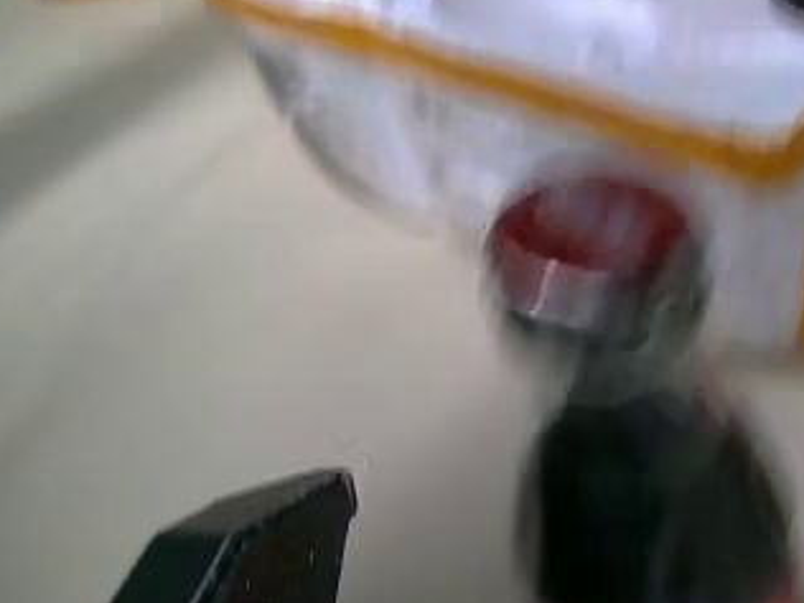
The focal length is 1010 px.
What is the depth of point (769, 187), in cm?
26.0
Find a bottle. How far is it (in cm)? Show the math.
Position in the image: (655, 540)
Edges: (520, 528), (773, 485)
Size in the image = √((773 − 520)² + (528 − 485)²) = 257 px
True size ≈ 4.4 cm
Distance = focal length × true size / size in the image = 1010 × 4.4 / 257 = 17.3 cm
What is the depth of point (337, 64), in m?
0.341
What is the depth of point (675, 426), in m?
0.151
